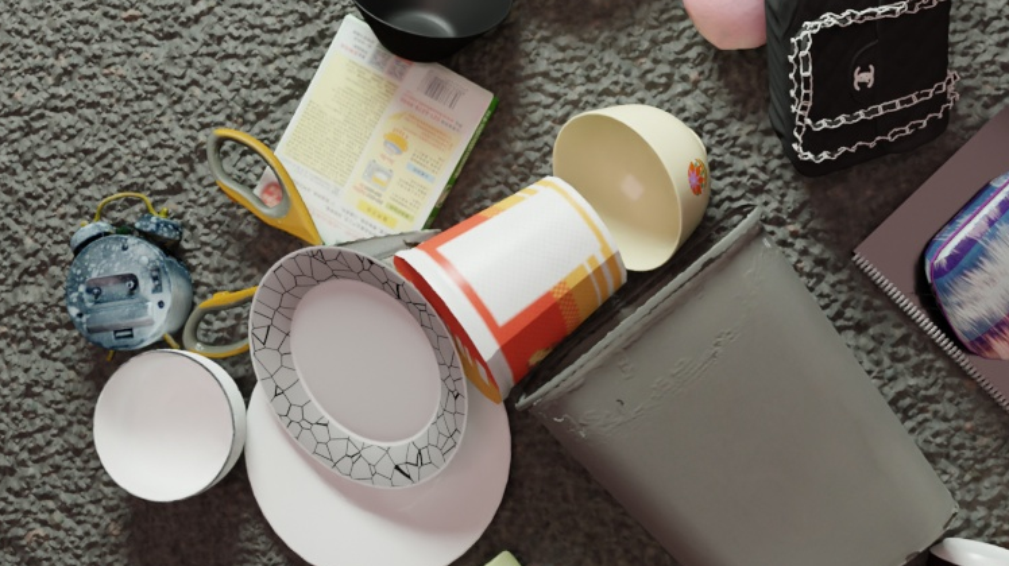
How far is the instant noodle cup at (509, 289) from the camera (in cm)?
85.9
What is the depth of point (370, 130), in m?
0.92
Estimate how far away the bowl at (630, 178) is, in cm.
86.7
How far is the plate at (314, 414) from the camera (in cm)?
88.8
